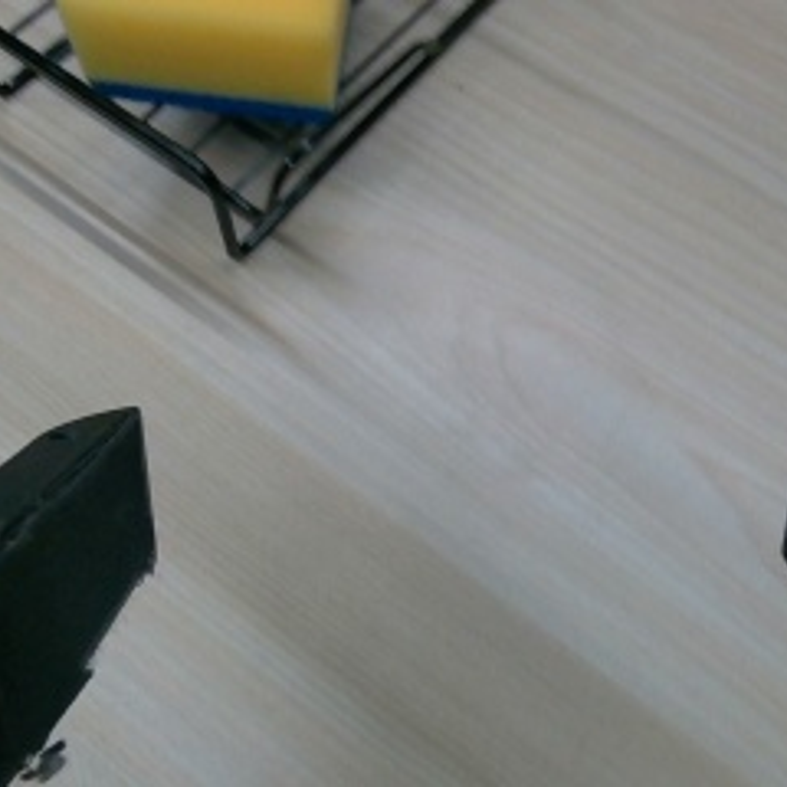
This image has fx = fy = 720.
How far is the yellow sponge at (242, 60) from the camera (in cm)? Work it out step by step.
True size ≈ 6.8 cm
Edge pixels: (80, 60), (339, 60)
Size in pixels = 339 − 80 = 259 px
Depth = focal length × true size ÷ size in pixels = 720 × 6.8 ÷ 259 = 18.9 cm
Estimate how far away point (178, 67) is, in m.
0.185
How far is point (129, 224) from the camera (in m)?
0.227
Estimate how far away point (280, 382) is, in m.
0.212
